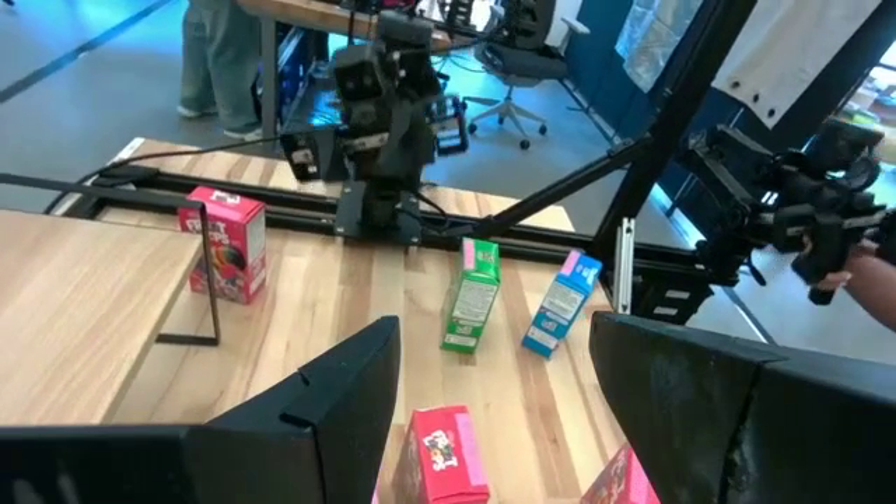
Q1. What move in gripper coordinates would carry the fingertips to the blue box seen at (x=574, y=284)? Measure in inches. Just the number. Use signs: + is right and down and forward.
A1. (5.1, 6.0, 15.1)

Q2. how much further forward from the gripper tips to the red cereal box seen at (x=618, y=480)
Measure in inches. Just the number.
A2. 7.5

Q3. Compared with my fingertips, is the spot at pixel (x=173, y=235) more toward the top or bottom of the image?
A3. Top

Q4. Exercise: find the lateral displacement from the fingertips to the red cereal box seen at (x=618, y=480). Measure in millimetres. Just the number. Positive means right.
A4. 126

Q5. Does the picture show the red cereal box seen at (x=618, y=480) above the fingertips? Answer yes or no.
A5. No

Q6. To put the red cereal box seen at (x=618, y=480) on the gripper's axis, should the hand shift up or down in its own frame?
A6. down

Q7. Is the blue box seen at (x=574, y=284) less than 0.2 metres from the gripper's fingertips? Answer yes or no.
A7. No

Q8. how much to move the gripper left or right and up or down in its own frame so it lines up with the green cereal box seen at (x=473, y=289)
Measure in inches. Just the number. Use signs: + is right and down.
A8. (0.5, 5.7)

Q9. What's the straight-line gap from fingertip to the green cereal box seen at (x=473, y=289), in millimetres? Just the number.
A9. 383

